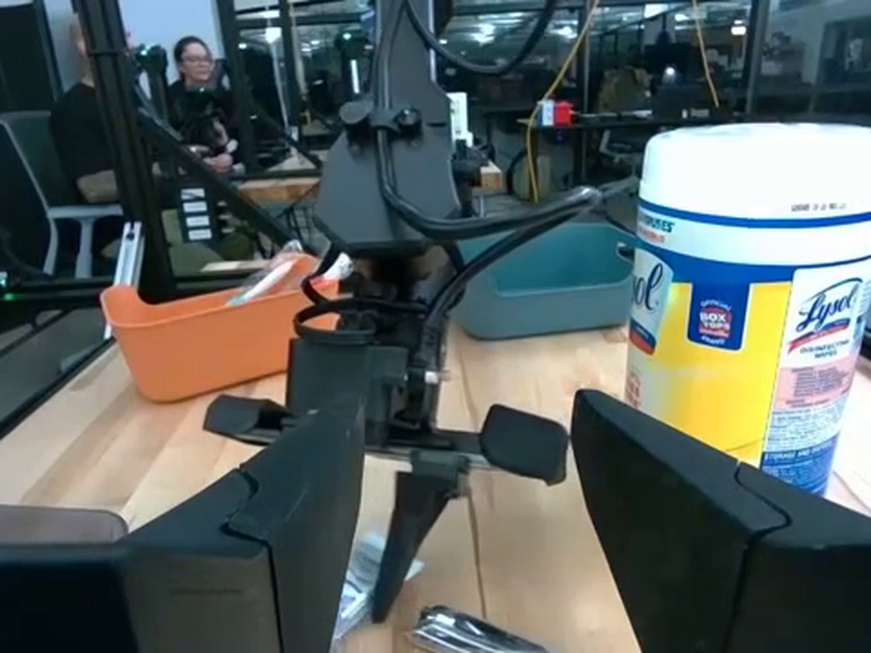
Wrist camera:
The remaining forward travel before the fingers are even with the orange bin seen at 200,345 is 36.8 centimeters.
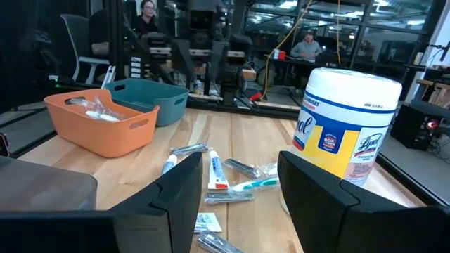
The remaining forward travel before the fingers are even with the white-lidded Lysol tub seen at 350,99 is 14.4 centimeters.
